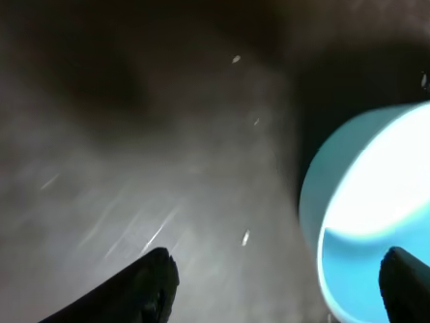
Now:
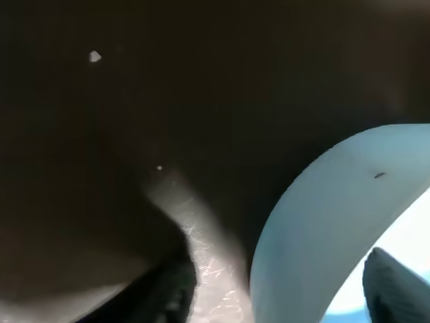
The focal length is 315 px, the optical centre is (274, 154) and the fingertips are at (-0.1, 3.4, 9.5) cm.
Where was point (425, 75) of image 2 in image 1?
[414, 81]
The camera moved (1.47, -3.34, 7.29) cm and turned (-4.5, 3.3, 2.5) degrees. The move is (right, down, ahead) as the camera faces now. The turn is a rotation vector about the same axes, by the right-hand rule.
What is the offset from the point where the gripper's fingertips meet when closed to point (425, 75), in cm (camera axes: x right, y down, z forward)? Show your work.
Same point in image 1: (414, 81)
Lens distortion: small
Corrected for the turn = (414, 81) rotated by (4.5, -3.3, -2.5) degrees = (392, 51)
Parallax in x = 392 - 425 = -33 px
Pixels from centre = 392 - 274 = 118 px
Depth = (focal length * move right - pixels from centre * move ahead) / parallax = (315 * 1.47 - 118 * 7.29) / (-33) = (463.05 - 860.22) / (-33) = -397.17 / (-33) = 12.0 cm
Right of the camera = (x - centre x) * depth / focal length = (425 - 274) * 12.0 / 315 = 5.8 cm
Down from the camera = (y - centre y) * depth / focal length = (75 - 154) * 12.0 / 315 = -3.0 cm
From the fingertips = (right, down, depth) - fingertips = (5.8, -3.0, 12.0) - (-0.1, 3.4, 9.5) = (5.9, -6.4, 2.5) cm
Is that point where the fingertips would close? no
